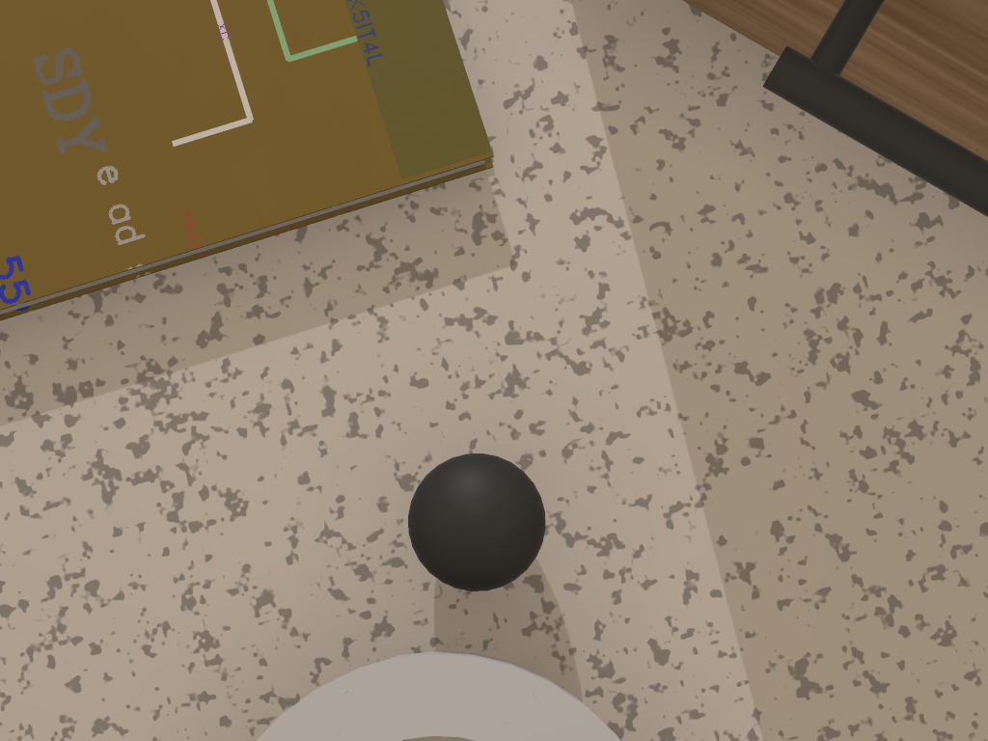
[INFO] the ball width estimate (metres): 0.035
[INFO] the ball depth value (metres): 0.474
